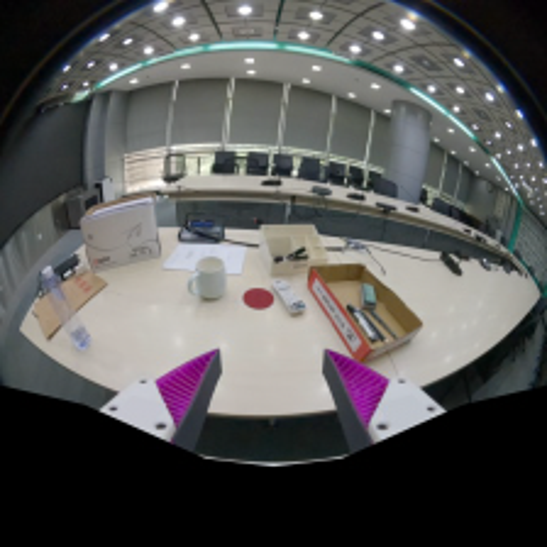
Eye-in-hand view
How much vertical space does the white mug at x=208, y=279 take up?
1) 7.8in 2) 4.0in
2
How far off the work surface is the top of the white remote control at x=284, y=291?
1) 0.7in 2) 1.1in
2
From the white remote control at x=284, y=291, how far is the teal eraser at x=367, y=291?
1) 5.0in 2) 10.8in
2
